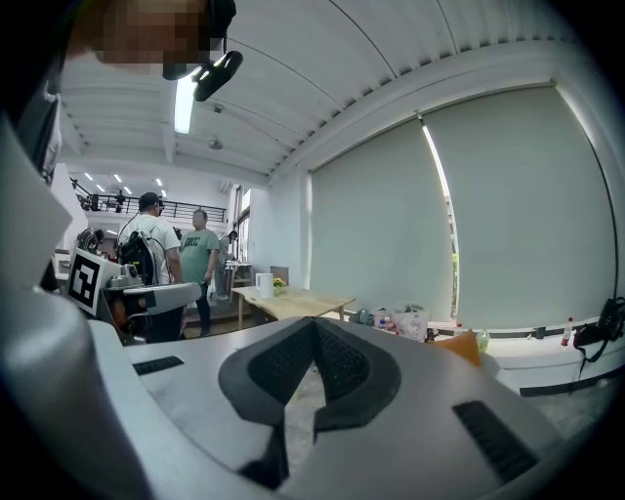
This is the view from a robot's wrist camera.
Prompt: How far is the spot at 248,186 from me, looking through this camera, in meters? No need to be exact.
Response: It's roughly 2.85 m from the lens.

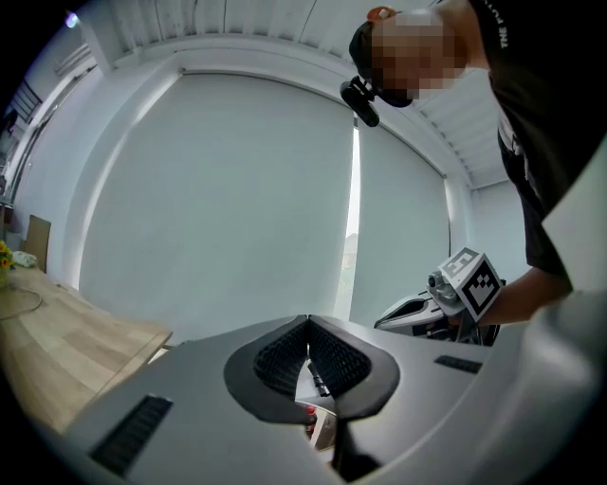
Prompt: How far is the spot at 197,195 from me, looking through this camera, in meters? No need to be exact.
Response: It's roughly 0.65 m from the lens.

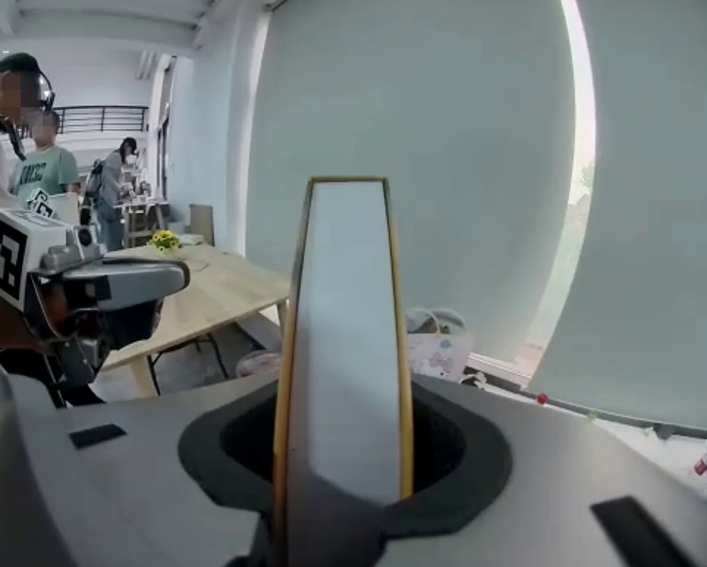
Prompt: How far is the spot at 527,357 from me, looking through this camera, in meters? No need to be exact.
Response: It's roughly 0.80 m from the lens.

